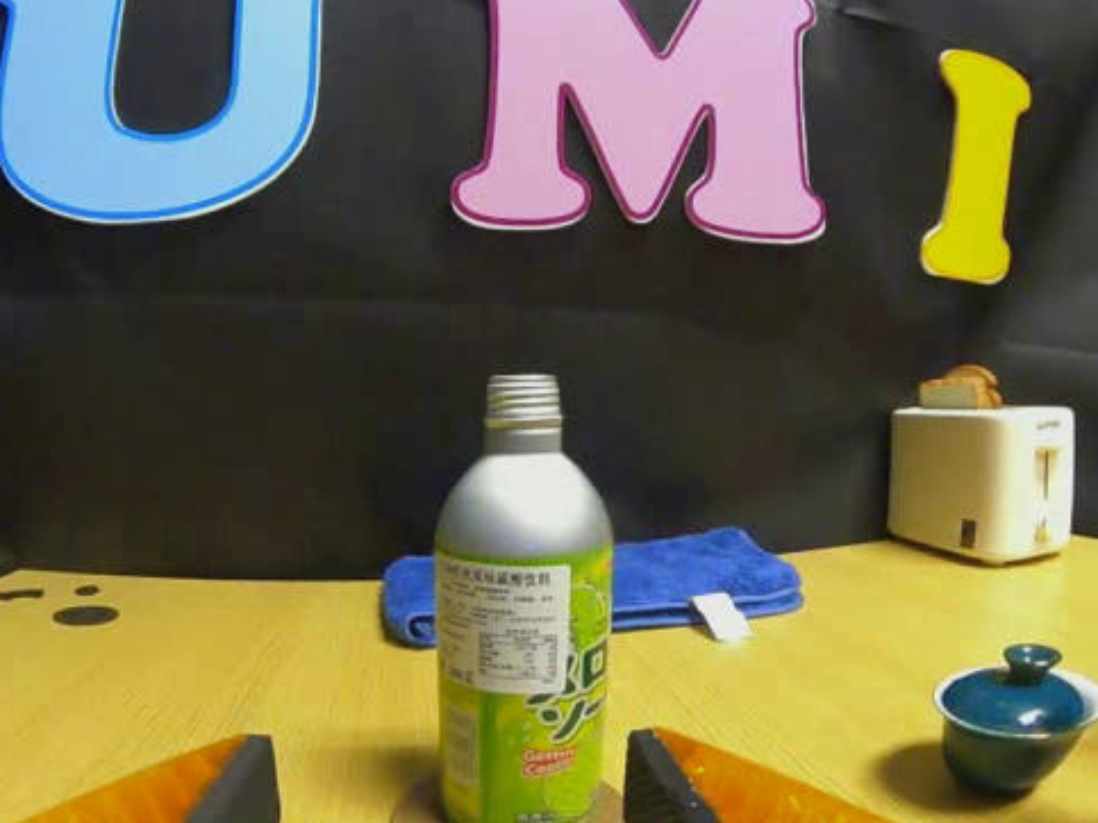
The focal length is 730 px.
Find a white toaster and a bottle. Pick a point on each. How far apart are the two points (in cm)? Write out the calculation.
White toaster: pixel (980, 501), depth: about 55.1 cm
Bottle: pixel (526, 524), depth: about 21.0 cm
Gap in the image plane: about 48.8 cm
Depth gap = 55.1 - 21.0 = 34.1 cm
Total distance = sqrt(gap in the image plane^2 + depth gap^2) = sqrt(48.8^2 + 34.1^2) = 59.5 cm
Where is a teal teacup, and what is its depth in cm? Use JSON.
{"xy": [1021, 710], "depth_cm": 19.5}
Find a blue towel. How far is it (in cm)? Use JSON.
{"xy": [667, 569], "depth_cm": 57.3}
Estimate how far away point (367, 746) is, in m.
0.31
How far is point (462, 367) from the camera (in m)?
0.56
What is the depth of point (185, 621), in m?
0.50
